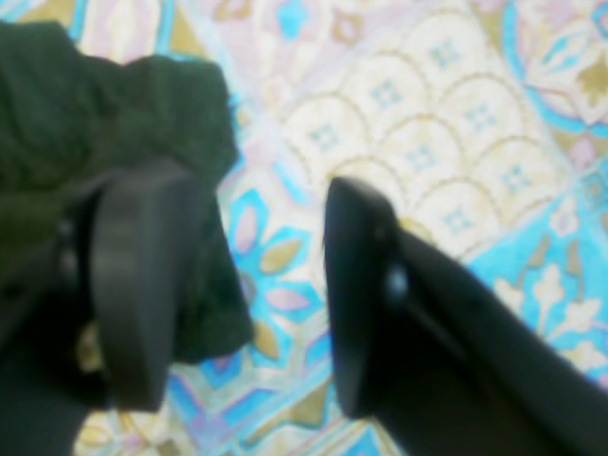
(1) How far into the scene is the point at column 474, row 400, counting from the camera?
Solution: 72 millimetres
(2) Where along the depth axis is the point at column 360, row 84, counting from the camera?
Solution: 225 millimetres
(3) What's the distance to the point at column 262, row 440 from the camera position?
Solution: 223 millimetres
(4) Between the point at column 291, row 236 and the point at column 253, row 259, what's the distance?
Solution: 17 millimetres
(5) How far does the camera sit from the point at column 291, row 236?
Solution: 223 millimetres
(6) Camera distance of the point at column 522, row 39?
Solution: 236 millimetres
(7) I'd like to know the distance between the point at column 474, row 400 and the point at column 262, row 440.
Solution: 169 millimetres
